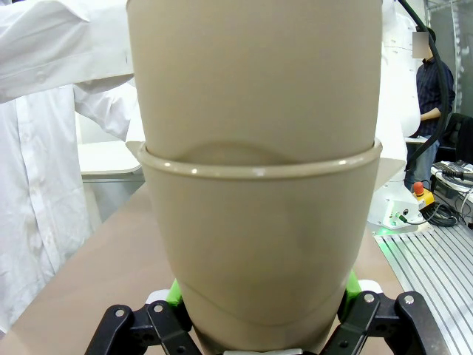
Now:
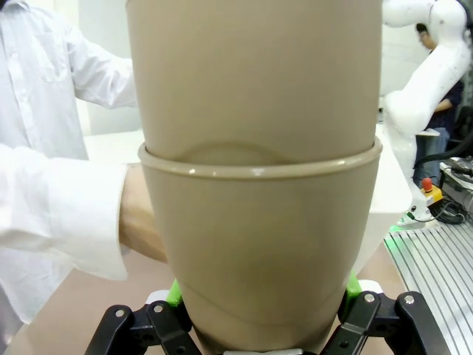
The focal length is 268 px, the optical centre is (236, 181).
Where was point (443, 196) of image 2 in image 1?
[434, 199]
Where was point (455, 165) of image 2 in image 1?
[446, 169]
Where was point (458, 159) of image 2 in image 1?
[449, 163]
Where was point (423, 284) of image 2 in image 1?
[418, 285]
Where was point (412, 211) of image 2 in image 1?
[404, 215]
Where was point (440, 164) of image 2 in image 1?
[431, 168]
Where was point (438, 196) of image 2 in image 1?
[430, 199]
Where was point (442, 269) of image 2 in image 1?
[437, 270]
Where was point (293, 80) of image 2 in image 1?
out of view
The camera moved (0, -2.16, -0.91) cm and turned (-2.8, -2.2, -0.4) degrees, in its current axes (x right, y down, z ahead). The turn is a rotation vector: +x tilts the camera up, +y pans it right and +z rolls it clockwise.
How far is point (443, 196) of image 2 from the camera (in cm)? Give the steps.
In image 1: (434, 199)
Lens distortion: too large to triangulate
Estimated depth ≈ 78.5 cm
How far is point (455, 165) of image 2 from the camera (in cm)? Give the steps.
In image 1: (446, 169)
Lens distortion: too large to triangulate
Estimated depth ≈ 88.1 cm
